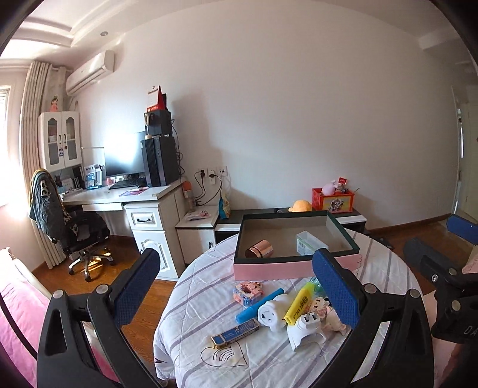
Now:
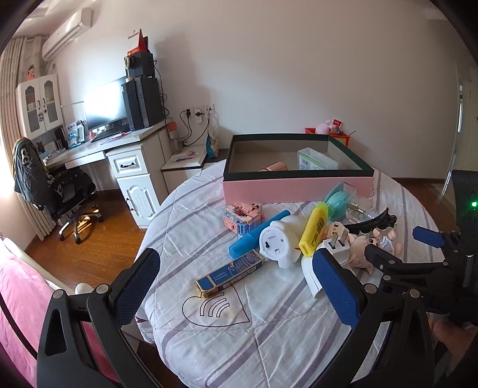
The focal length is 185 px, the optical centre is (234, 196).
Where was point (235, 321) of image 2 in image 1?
[237, 364]
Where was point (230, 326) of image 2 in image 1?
[233, 367]
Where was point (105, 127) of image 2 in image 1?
[123, 177]
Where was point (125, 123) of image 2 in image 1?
[142, 176]
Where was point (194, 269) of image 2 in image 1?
[209, 329]
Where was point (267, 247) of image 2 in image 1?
[263, 317]
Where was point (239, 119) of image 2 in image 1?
[250, 182]
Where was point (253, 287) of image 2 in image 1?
[251, 343]
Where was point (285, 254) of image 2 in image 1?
[275, 323]
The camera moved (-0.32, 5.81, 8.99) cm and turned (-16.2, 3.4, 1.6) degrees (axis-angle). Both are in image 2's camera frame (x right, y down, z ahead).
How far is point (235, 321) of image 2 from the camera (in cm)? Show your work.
In image 1: (237, 364)
Lens distortion: too large to triangulate
Depth by eye ≈ 14.8 cm
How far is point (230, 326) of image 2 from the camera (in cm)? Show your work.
In image 1: (233, 367)
Lens distortion: too large to triangulate
Depth by eye ≈ 14.4 cm
